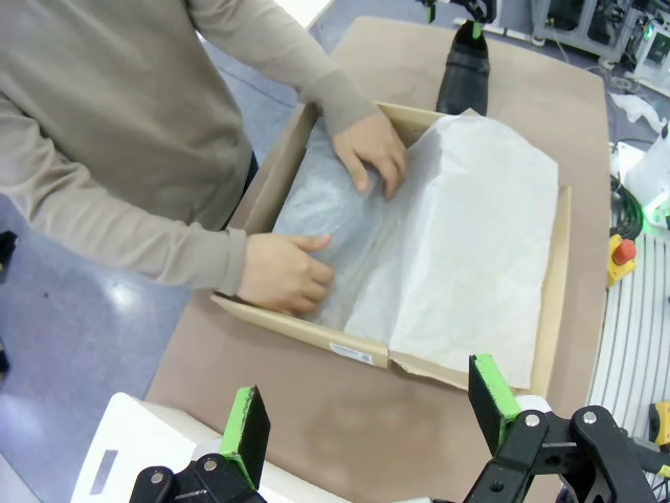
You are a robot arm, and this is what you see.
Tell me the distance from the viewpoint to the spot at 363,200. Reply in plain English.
Relative to the camera, the spot at 363,200 sits at a depth of 52.3 cm.
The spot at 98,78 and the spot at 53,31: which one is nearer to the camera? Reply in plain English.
Of the spot at 98,78 and the spot at 53,31, the lower depth value goes to the spot at 53,31.
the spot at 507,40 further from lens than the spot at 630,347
yes
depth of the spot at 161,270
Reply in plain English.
The camera is separated from the spot at 161,270 by 39.7 cm.
